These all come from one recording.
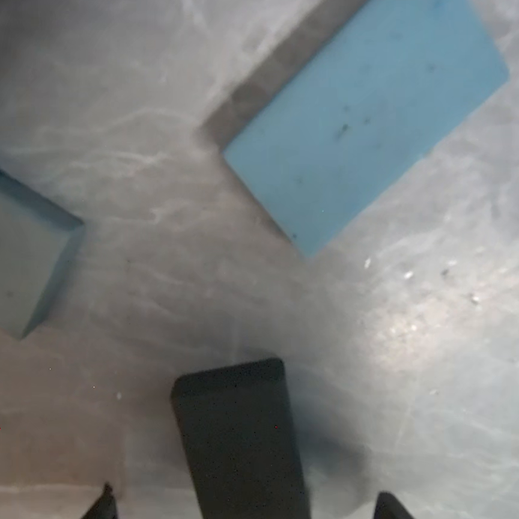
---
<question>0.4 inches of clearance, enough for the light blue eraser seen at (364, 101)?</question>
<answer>no</answer>
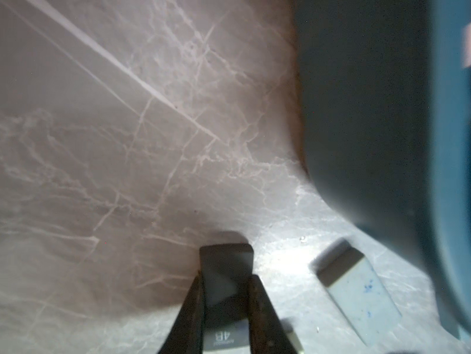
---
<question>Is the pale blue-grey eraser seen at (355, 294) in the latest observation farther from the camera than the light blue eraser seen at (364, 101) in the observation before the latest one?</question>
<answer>yes</answer>
